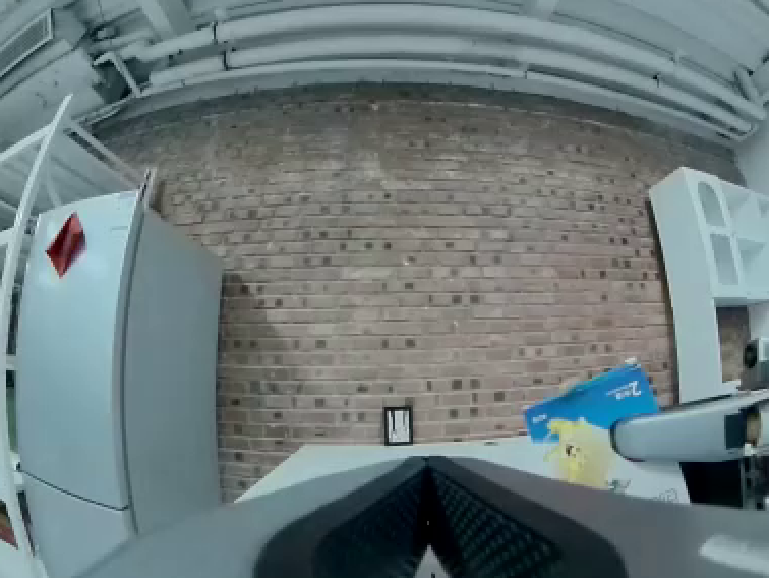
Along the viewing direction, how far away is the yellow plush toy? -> 7.2 inches.
